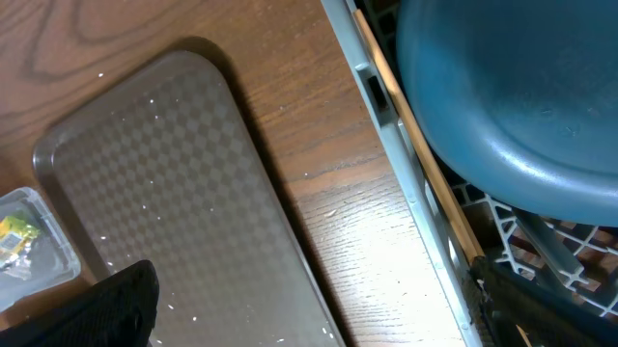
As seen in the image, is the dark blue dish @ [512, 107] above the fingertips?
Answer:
yes
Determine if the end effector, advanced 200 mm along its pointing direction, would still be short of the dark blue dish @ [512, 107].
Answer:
no
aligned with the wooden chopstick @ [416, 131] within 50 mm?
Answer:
no
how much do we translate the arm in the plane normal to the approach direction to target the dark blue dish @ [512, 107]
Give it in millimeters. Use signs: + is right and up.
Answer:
[+90, +41]
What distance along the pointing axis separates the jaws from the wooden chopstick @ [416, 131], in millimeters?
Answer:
92
